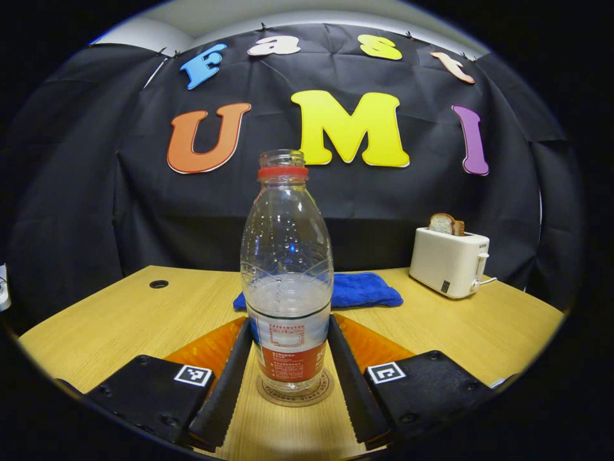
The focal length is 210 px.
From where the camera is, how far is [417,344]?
0.224 m

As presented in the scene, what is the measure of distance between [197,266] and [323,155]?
505 mm

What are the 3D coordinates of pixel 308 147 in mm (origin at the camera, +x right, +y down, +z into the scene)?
(7, -251, 507)

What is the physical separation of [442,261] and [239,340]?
0.432 meters

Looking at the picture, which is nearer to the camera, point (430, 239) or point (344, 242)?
point (430, 239)

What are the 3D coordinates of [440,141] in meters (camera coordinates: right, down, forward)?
(0.418, -0.311, 0.473)

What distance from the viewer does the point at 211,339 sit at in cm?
9.6

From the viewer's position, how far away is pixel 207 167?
517mm

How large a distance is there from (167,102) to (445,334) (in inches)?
43.70

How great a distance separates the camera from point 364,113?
0.491 m

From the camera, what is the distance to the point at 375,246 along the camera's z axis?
530 millimetres

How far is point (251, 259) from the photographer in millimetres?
99

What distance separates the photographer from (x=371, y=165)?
502 mm

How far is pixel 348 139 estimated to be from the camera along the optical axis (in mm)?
501

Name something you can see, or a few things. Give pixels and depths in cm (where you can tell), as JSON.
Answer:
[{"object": "clear water bottle", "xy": [286, 255]}, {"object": "round coaster", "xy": [325, 391]}, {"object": "white toaster", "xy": [449, 261], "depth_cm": 35.0}, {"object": "folded blue cloth", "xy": [360, 289], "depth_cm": 38.4}]

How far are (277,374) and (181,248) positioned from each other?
55.4cm

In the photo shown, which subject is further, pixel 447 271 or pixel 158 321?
pixel 447 271

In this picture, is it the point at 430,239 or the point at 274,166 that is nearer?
the point at 274,166
